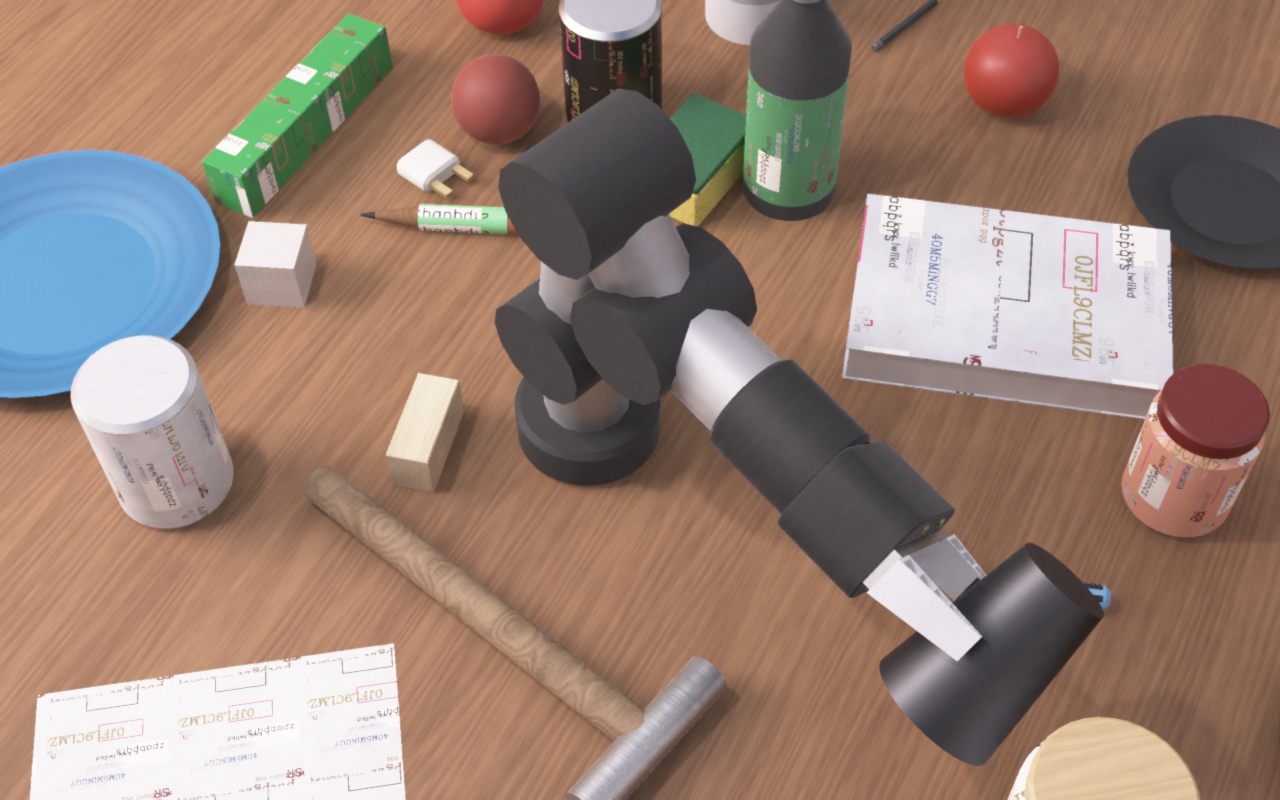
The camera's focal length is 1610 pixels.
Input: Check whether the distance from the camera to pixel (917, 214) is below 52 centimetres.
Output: No
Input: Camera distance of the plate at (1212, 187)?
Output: 118.1 centimetres
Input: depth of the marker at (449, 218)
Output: 115.5 centimetres
